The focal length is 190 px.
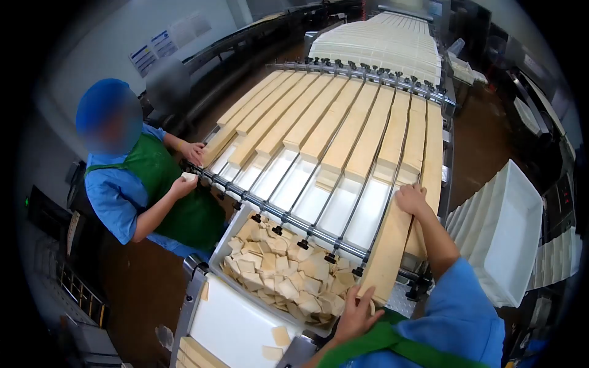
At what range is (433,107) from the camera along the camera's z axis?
27.05 inches

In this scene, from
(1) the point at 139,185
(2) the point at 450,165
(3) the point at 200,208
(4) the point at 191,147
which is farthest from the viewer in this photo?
(3) the point at 200,208

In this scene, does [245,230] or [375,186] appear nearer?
[375,186]

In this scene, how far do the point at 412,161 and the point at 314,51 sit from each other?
4.492 feet

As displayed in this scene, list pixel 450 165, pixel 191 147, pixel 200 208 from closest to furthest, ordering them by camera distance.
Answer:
1. pixel 450 165
2. pixel 191 147
3. pixel 200 208

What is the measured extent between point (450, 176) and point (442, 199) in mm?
97

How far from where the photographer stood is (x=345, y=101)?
790 millimetres

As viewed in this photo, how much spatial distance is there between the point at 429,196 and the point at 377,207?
186 millimetres

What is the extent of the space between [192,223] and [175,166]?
301mm

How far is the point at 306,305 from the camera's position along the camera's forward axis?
669mm

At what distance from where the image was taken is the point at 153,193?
1.876 feet

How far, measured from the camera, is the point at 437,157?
1.857 ft

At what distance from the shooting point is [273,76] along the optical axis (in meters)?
1.052

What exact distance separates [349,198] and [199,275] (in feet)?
2.136

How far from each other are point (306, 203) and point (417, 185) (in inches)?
15.18

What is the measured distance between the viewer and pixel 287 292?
700 millimetres

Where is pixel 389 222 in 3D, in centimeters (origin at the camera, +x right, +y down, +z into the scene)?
(25.5, 8.8, 49.2)

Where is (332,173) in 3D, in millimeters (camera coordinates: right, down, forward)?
(112, -65, 651)

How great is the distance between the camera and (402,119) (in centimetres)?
67.7

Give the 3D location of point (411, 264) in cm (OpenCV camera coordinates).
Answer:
(35.8, 23.6, 49.8)

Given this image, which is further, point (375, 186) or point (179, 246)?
point (179, 246)

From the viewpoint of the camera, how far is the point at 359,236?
56.2cm

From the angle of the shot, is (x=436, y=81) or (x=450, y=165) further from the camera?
(x=436, y=81)
